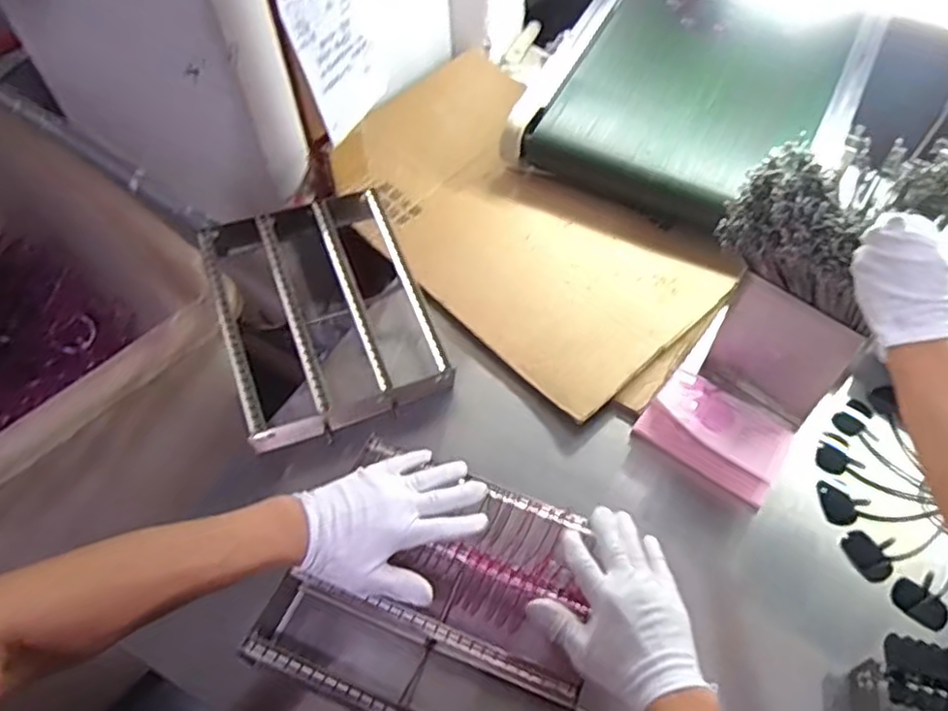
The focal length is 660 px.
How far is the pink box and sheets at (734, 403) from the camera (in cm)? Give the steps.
Edges: (807, 303), (696, 472)
True size ≈ 25.2 cm
Apparent size = √((807 − 696)² + (472 − 303)²) = 202 px
Distance from the camera = focal length × true size / apparent size = 660 × 25.2 / 202 = 82.3 cm
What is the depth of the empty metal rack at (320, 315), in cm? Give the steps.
Edges: (295, 206), (352, 425)
True size ≈ 30.1 cm
Apparent size = √((352 − 295)² + (425 − 206)²) = 226 px
Distance from the camera = focal length × true size / apparent size = 660 × 30.1 / 226 = 87.9 cm
